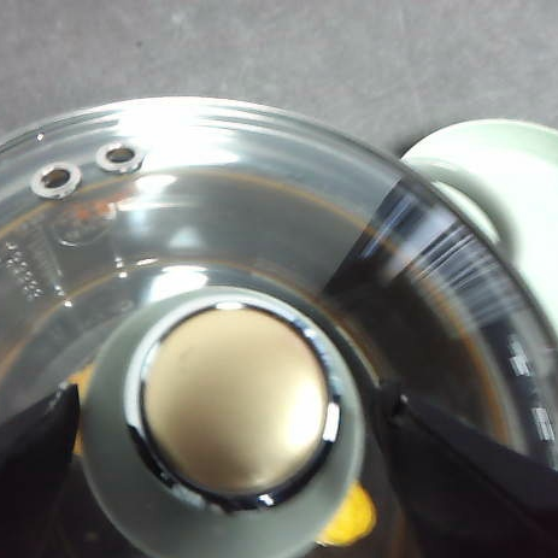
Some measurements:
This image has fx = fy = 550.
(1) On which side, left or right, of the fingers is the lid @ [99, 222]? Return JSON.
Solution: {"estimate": "left"}
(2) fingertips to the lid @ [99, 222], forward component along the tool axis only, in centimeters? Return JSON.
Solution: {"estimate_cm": 9.6}
